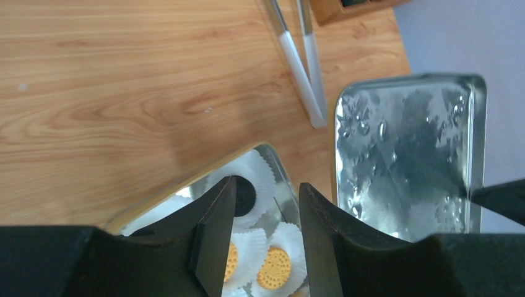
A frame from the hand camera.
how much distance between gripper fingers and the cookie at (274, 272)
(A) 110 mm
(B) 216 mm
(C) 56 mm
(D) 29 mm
B
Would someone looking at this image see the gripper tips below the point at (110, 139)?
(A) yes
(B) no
A
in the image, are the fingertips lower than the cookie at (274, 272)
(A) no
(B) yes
A
